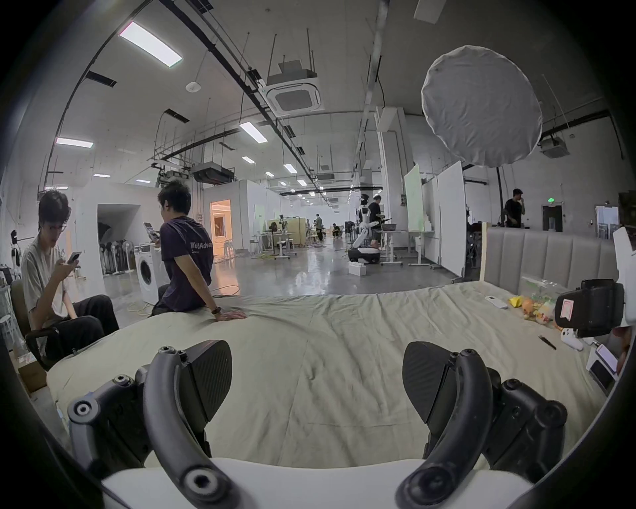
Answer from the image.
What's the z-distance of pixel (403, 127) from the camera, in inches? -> The depth is 199.6 in.
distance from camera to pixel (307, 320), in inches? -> 29.2 in.
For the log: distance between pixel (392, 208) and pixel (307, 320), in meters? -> 5.495 m
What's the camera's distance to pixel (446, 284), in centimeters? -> About 233.0 cm.
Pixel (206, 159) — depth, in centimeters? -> 588.9 cm, roughly.
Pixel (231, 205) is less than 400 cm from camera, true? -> No
